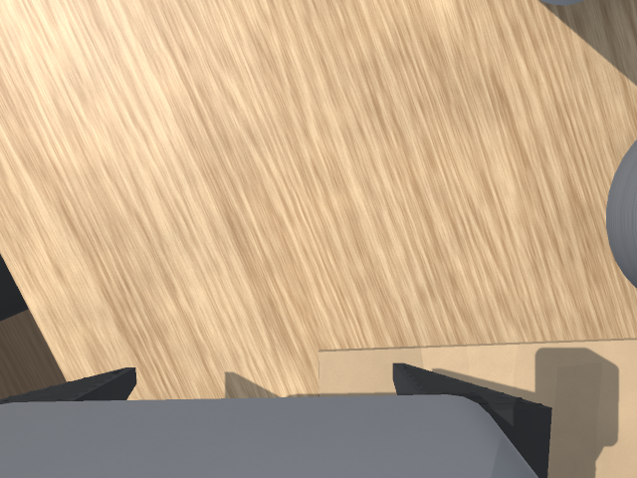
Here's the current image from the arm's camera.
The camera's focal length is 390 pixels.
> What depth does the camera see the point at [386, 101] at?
around 21 cm
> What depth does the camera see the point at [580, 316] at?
around 23 cm
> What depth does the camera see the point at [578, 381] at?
around 23 cm
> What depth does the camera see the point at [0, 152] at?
around 20 cm
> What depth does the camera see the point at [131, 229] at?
around 21 cm
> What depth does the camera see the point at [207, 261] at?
around 21 cm
